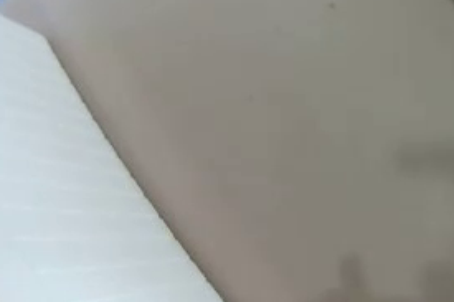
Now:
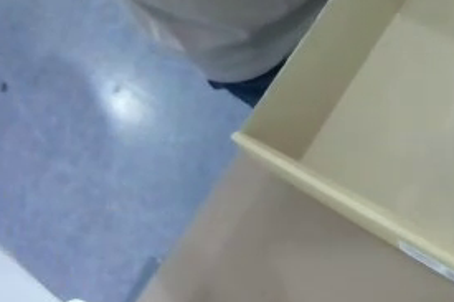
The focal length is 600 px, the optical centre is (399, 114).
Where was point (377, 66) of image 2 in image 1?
out of view
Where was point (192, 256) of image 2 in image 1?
out of view
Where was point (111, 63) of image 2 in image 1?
out of view
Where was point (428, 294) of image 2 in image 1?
out of view
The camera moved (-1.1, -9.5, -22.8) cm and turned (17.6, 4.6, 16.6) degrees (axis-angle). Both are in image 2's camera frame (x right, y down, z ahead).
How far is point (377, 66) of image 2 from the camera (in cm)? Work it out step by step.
Same point in image 1: out of view, so can't triangulate
Estimated depth: about 56.9 cm
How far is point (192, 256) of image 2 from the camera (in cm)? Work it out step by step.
Same point in image 1: out of view, so can't triangulate
Estimated depth: about 53.2 cm
